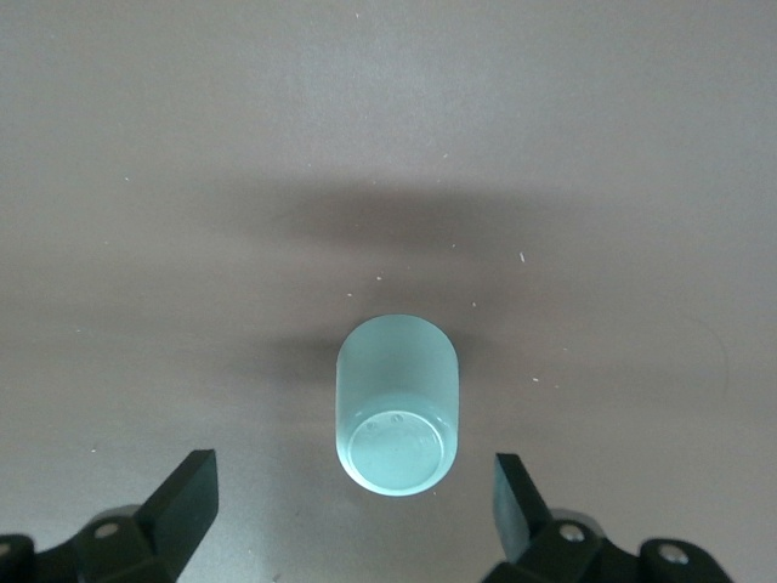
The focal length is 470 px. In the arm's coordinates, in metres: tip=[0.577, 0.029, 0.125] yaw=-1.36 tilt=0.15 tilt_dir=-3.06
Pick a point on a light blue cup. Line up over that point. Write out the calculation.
Light blue cup: at (397, 363)
Going straight down, the gripper lands at: (369, 390)
Offset right in the image ≈ 0.013 m
Offset up in the image ≈ 0.003 m
Image right, in the arm's axes = (cos(yaw), sin(yaw)) = (cos(-1.36), sin(-1.36)) = (0.209, -0.978)
Image up, in the arm's axes = (-sin(yaw), cos(yaw)) = (0.978, 0.209)
Move = offset right × image right + offset up × image up = 0.013 × (0.209, -0.978) + 0.003 × (0.978, 0.209) = (0.006, -0.012) m
Goal = tip + move = (0.577, 0.029) + (0.006, -0.012) = (0.583, 0.017) m
Length of the move = √(0.006² + (-0.012)²) = 0.013 m
Lined up to begin with (within 0.02 m)? 0.013 < 0.02, so yes
